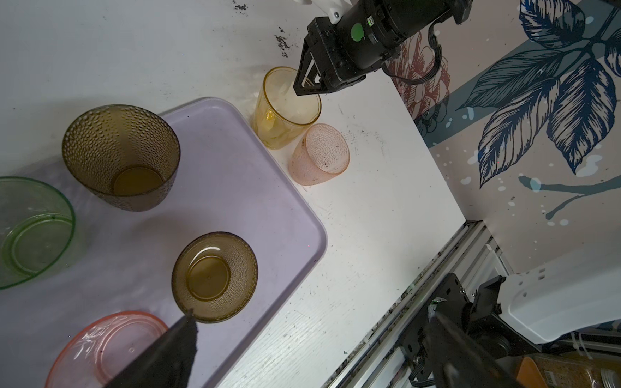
Measured from the camera, pixel (509, 148) is 515 mm away.
Measured point to point, pixel (225, 38) and pixel (322, 74) are 234 mm apart.
In this image, the depth of pixel (336, 292) is roughly 360 mm.
The 3D distance between pixel (336, 292) and pixel (58, 204) comes to 323 mm.
